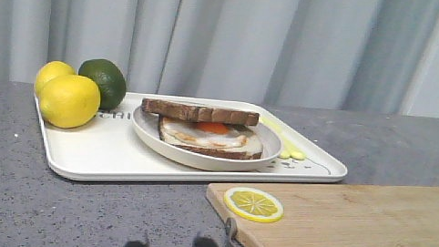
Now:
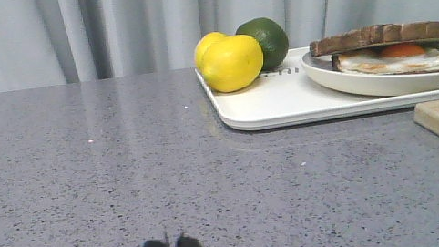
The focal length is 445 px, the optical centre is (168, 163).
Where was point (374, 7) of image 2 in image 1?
[205, 68]
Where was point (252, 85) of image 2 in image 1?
[86, 125]
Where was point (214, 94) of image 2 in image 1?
[47, 128]
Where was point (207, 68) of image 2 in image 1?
[44, 102]
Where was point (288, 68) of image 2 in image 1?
[122, 112]
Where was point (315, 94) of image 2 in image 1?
[138, 150]
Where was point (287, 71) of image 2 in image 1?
[120, 115]
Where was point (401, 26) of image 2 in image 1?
[213, 110]
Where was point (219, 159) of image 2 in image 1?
[36, 210]
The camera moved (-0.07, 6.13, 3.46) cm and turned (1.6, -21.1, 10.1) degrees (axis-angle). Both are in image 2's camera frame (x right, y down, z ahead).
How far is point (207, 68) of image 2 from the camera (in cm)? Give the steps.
Match in image 1: (44, 102)
Lens distortion: small
Corrected for the turn = (44, 102) rotated by (-1.6, 21.1, -10.1) degrees = (203, 124)
Parallax in y = 124 − 68 = 56 px
Pixels from centre = 124 − 163 = -39 px
Depth = (focal length × move down − pixels from centre × move ahead) / parallax = (445 × 6.13 − (-39) × 3.46) / 56 = (2727.85 − (-134.94)) / 56 = 2862.79 / 56 = 51.1 cm
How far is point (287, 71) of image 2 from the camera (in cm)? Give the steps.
Match in image 1: (120, 115)
Lens distortion: small
Corrected for the turn = (120, 115) rotated by (-1.6, 21.1, -10.1) degrees = (279, 121)
Parallax in y = 121 − 71 = 50 px
Pixels from centre = 121 − 163 = -42 px
Depth = (focal length × move down − pixels from centre × move ahead) / parallax = (445 × 6.13 − (-42) × 3.46) / 50 = (2727.85 − (-145.32)) / 50 = 2873.17 / 50 = 57.5 cm
